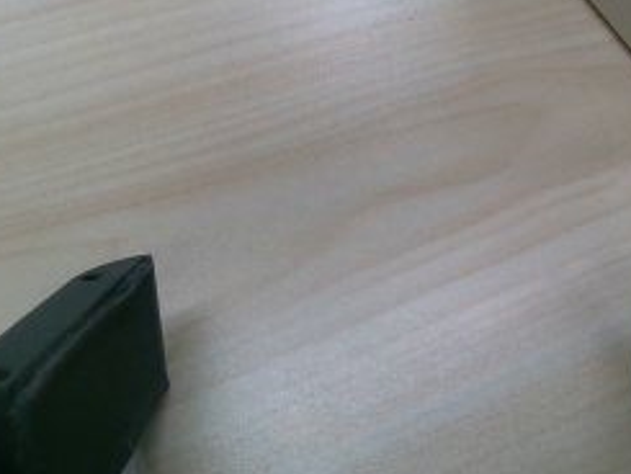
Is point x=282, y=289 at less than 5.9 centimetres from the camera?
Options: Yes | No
No
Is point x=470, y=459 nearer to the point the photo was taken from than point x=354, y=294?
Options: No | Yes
Yes
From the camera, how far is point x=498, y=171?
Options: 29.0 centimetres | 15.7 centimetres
15.7 centimetres
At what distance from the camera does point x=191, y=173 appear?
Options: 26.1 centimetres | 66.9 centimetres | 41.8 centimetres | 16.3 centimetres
16.3 centimetres
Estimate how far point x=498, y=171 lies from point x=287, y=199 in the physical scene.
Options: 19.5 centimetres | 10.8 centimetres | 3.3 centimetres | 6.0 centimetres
6.0 centimetres
